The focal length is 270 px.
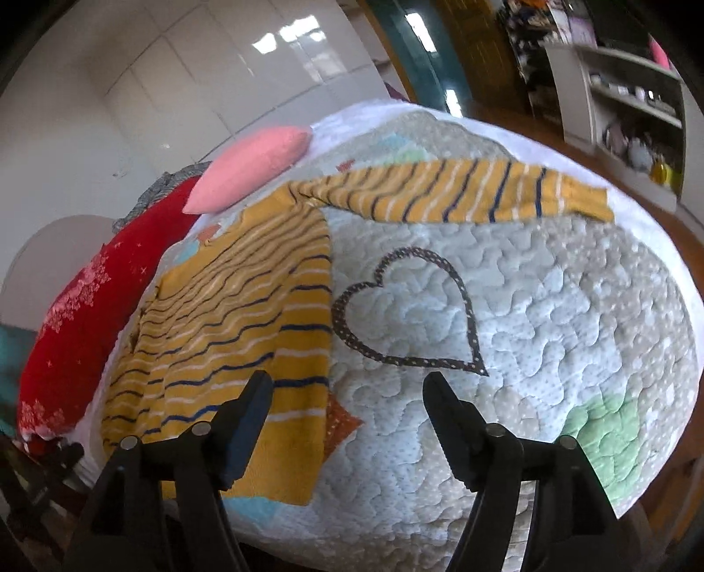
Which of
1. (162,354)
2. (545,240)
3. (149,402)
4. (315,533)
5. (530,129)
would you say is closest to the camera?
(315,533)

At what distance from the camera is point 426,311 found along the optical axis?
183 millimetres

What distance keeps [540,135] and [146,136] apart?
3.197m

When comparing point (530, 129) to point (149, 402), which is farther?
point (530, 129)

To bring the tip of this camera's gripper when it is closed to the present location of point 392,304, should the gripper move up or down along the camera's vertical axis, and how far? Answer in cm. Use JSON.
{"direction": "up", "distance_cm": 3.5}

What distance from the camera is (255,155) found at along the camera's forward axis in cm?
61.3

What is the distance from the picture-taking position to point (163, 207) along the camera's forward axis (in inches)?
32.63

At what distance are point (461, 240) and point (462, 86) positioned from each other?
3.427 meters

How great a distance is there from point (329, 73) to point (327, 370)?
231.4cm

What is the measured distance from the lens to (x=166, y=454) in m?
0.059

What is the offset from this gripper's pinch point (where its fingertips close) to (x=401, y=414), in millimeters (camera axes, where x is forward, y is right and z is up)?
(20, 31, -29)

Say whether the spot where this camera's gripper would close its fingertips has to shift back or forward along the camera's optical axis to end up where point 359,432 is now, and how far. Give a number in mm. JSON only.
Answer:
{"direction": "forward", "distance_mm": 23}

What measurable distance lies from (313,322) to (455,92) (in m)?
3.485

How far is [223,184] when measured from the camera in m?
0.646

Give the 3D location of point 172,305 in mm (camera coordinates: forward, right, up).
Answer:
(432, -328, -4)

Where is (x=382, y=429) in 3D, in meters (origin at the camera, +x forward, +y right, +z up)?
(0.148, 0.021, -0.075)

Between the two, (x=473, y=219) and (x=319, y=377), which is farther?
(x=473, y=219)

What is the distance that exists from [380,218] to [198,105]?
7.776ft

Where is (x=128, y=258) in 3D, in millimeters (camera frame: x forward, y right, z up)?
(598, -645, 132)

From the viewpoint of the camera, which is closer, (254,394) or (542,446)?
(542,446)

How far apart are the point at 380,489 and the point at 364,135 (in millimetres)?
693

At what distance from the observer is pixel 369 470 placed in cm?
13.7

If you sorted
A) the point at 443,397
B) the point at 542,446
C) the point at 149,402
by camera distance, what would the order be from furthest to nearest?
the point at 149,402
the point at 443,397
the point at 542,446

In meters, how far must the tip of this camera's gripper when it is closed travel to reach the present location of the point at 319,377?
0.047

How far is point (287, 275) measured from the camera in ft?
0.884

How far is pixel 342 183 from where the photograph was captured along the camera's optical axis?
0.399 meters

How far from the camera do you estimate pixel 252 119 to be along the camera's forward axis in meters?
1.739
